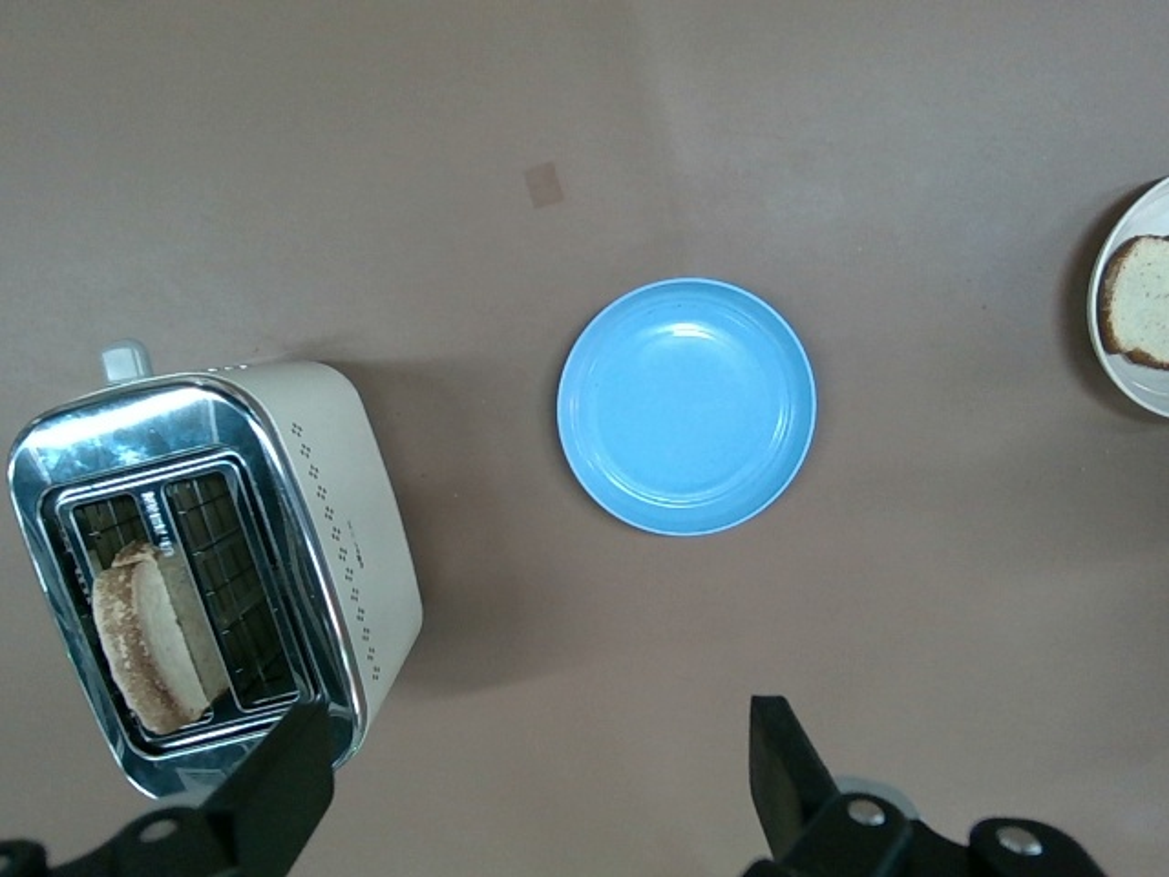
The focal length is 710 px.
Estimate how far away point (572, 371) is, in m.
0.543
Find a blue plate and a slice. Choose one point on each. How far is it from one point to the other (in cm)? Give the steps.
Blue plate: at (687, 388), depth ≈ 55.5 cm
Slice: at (1135, 291), depth ≈ 54.7 cm
Offset in the image plane ≈ 35.7 cm
Depth offset = 55.5 − 54.7 = 0.8 cm
Total distance = √(offset in the image plane² + depth offset²) = √(35.7² + 0.8²) = 35.7 cm
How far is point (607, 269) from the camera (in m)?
0.547
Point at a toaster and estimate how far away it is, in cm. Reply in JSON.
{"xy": [238, 466], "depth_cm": 38.4}
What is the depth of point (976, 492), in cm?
58.3
